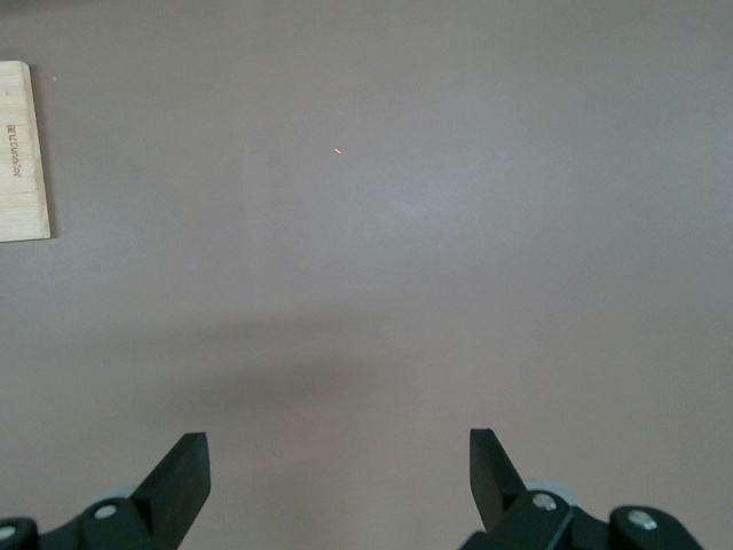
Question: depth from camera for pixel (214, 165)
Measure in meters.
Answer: Its depth is about 0.624 meters.

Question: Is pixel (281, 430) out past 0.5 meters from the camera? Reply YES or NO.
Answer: YES

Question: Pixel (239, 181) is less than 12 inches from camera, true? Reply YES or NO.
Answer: NO

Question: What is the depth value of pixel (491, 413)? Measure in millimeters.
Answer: Pixel (491, 413) sits about 650 millimeters away.

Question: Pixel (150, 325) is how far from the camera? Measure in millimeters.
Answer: Approximately 636 millimeters.

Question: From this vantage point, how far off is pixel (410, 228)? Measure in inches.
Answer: 24.9 inches or so.

